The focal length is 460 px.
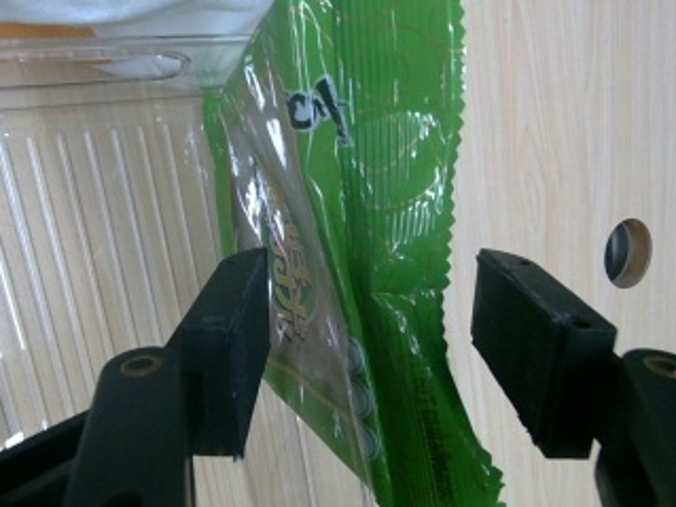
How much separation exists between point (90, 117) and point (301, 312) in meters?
0.131

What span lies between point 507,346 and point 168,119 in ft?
0.563

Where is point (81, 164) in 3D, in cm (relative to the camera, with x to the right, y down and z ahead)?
(-10.6, -3.7, 18.9)

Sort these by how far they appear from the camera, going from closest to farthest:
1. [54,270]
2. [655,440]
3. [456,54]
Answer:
1. [655,440]
2. [456,54]
3. [54,270]

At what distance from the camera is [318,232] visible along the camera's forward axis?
88 millimetres

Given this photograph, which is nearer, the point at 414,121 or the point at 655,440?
the point at 655,440

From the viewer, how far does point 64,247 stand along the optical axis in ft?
0.622

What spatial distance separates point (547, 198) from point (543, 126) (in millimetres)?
44

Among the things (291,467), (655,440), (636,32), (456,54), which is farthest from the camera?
(636,32)

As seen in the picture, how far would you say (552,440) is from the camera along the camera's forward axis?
7.7 cm

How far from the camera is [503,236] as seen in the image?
279 millimetres

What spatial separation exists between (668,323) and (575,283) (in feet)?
0.359

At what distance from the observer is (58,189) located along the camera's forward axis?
0.187 m

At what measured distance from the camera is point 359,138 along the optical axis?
0.271 feet

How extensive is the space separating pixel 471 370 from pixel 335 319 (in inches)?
8.44

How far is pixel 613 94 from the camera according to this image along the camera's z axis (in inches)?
11.84

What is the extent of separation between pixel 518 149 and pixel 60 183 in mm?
241

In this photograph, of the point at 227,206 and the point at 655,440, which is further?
the point at 227,206

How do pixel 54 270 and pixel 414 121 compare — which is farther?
pixel 54 270

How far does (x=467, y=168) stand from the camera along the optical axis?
0.263m

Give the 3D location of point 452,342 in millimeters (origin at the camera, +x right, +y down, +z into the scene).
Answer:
(68, 53, 273)

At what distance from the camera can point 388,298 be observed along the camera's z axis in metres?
0.086

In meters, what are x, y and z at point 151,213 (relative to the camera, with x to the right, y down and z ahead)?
(-0.082, -0.018, 0.201)
